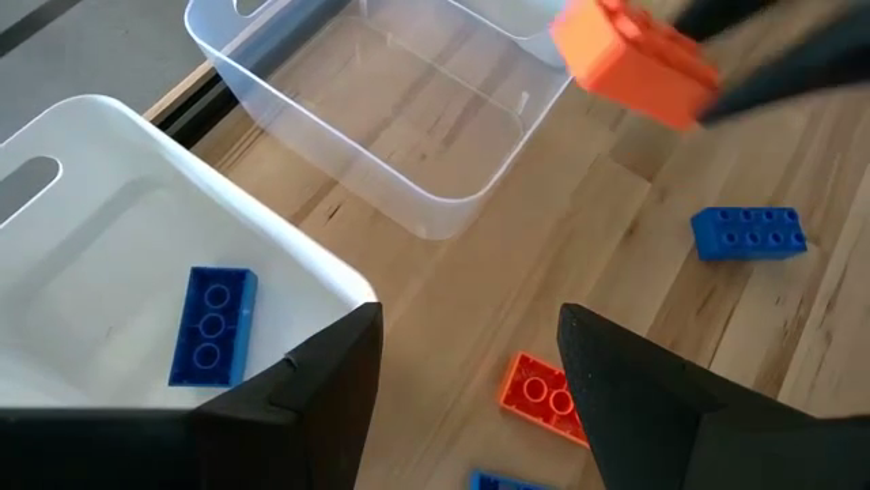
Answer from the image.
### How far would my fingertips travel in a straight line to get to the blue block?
around 18.7 centimetres

